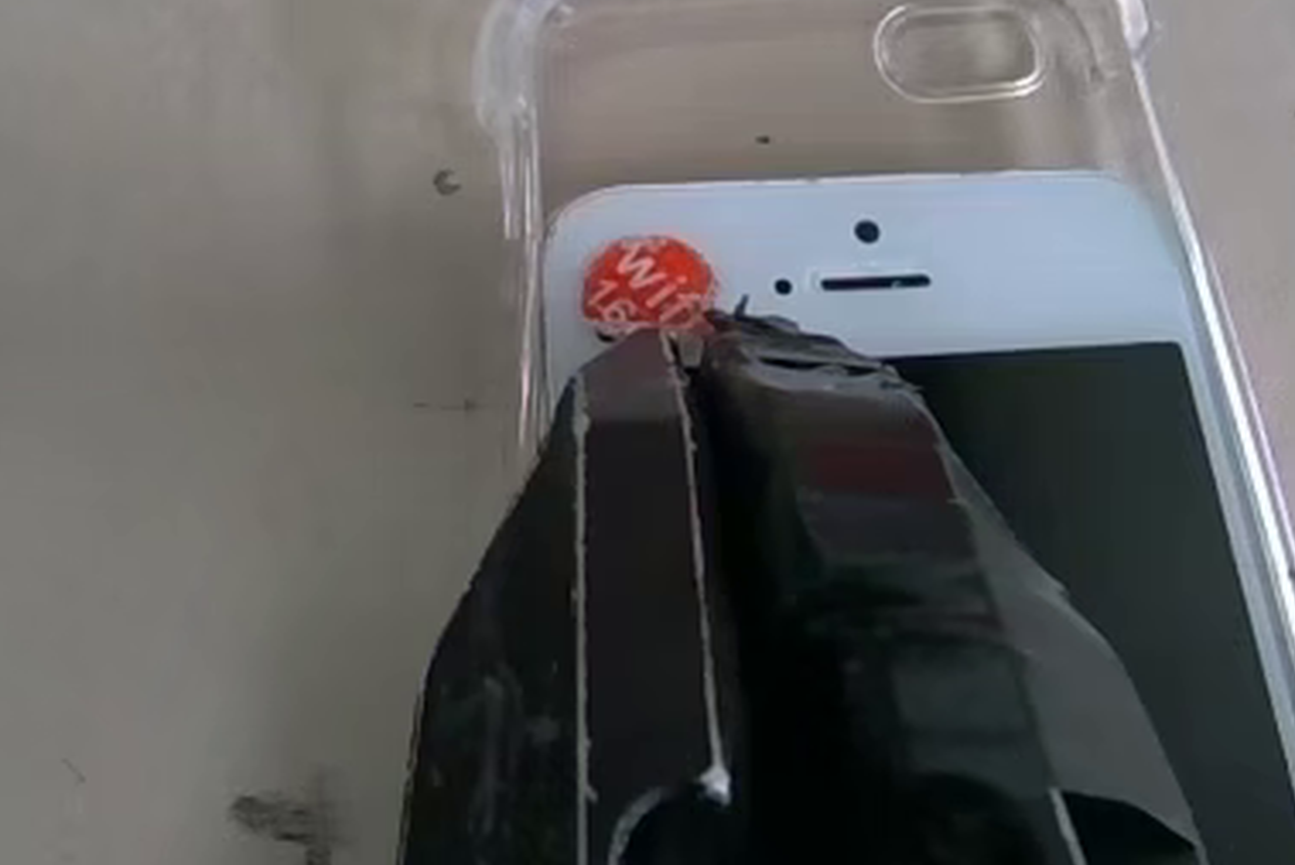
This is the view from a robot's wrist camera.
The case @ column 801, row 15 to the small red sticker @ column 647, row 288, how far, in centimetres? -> 3.0cm
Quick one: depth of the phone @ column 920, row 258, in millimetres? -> 103mm
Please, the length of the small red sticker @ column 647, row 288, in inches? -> 0.4in
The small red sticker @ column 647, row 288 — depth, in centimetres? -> 10.1cm
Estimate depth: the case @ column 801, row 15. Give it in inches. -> 4.5in
